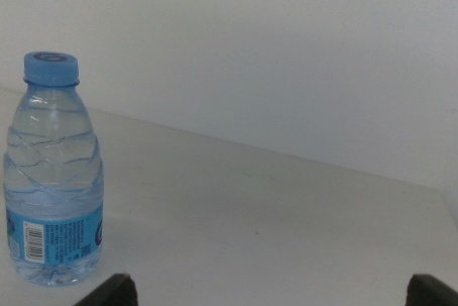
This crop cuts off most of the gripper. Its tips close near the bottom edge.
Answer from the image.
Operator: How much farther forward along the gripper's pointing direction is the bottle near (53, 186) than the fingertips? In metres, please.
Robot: 0.187 metres
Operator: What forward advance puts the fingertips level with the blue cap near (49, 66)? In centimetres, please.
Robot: 19.0 centimetres
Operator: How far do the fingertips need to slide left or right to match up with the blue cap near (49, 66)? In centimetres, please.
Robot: Left 13.1 centimetres
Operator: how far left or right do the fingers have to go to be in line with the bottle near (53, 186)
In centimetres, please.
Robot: Left 13.9 centimetres
